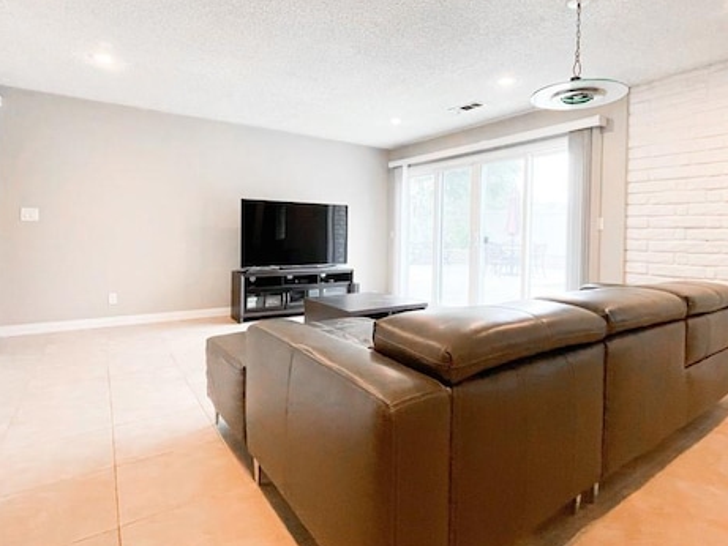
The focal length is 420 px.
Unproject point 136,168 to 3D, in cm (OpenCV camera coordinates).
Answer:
(-247, -117, 470)

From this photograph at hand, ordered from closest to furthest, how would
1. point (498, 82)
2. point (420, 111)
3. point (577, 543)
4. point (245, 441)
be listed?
point (577, 543) < point (245, 441) < point (498, 82) < point (420, 111)

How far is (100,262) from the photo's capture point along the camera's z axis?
183 inches

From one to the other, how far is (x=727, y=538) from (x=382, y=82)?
140 inches

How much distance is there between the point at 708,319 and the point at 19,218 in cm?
554

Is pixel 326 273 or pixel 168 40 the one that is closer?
pixel 168 40

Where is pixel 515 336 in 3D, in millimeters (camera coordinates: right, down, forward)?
(438, 177, 1202)

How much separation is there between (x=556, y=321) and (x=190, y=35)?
2940mm

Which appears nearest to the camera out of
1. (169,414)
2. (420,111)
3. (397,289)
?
(169,414)

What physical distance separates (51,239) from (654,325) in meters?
5.14

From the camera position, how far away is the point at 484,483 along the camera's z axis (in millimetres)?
1168

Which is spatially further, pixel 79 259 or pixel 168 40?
pixel 79 259

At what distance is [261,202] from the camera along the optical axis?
16.8ft

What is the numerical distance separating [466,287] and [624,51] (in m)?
3.18

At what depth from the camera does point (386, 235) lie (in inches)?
258

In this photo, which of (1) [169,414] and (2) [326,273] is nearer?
(1) [169,414]

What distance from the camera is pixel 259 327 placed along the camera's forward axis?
1725mm

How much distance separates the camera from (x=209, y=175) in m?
5.08

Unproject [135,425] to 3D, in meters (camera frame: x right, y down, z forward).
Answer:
(-1.20, 0.79, 2.40)

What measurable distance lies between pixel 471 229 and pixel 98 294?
4.26 metres

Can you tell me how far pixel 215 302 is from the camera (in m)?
5.33

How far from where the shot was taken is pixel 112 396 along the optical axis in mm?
2787

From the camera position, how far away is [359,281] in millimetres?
6401
